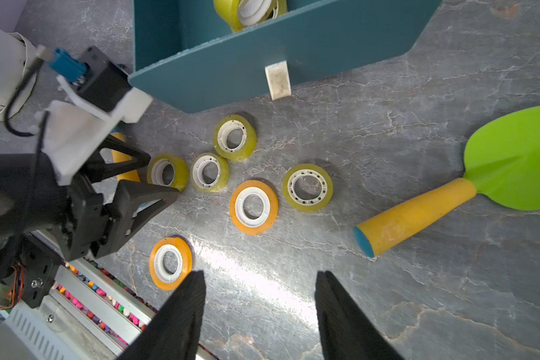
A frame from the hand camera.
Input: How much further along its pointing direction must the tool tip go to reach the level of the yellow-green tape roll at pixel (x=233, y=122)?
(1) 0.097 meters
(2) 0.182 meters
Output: 2
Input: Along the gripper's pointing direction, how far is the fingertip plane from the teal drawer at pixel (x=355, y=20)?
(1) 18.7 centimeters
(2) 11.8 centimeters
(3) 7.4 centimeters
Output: 3
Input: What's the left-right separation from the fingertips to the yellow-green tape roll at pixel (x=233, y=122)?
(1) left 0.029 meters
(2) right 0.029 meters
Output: 1
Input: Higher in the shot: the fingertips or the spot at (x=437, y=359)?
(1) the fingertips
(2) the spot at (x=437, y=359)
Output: 1
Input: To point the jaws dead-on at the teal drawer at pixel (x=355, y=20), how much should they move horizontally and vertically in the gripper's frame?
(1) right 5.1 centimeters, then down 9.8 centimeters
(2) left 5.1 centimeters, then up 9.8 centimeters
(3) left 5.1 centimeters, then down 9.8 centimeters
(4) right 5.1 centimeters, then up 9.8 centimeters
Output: 4
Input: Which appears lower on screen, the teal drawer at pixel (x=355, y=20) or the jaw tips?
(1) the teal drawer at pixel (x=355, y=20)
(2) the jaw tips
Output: 2
